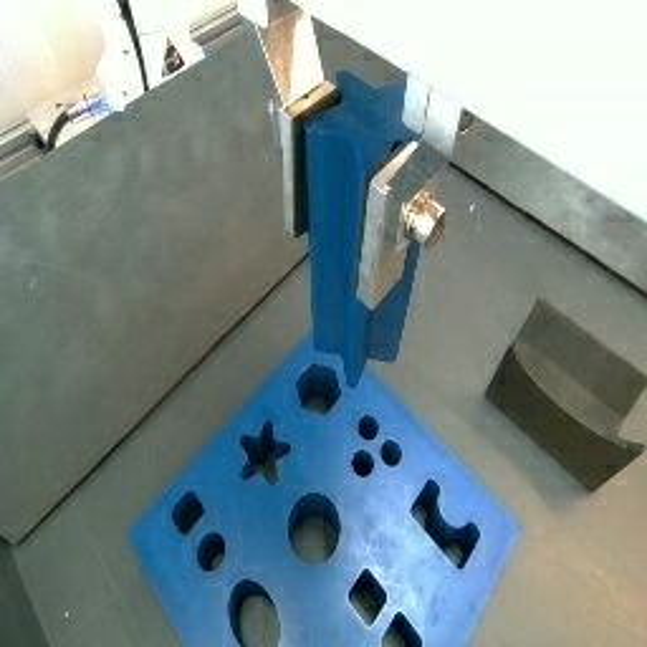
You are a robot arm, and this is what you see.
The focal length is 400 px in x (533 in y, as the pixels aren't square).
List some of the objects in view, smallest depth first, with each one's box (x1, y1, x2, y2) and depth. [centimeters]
- blue board with holes: [131, 339, 518, 647], 33.7 cm
- dark gray curved block: [485, 301, 647, 490], 38.6 cm

